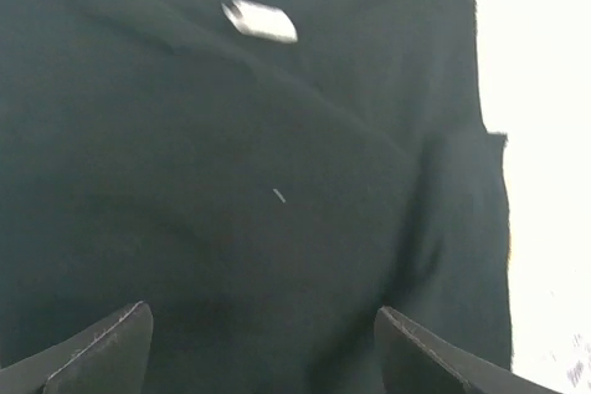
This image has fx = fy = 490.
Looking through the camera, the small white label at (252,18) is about 21.2 centimeters away.
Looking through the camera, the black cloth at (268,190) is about 21.2 centimeters away.
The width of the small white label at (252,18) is 1.4 centimeters.
